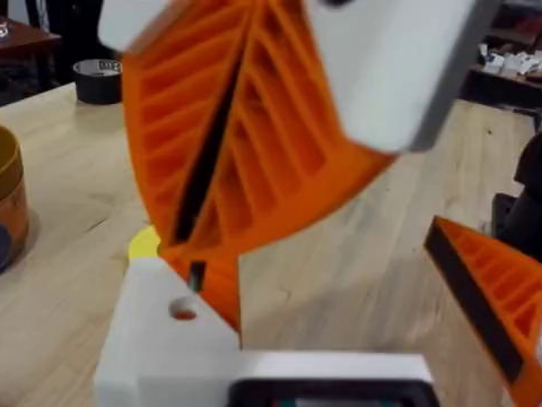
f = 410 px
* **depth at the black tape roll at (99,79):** 63.5 cm.
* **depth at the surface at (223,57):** 12.0 cm.
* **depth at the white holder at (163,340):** 9.7 cm.
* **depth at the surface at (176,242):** 13.8 cm.
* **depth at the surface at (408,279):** 42.0 cm.
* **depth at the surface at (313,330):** 35.0 cm.
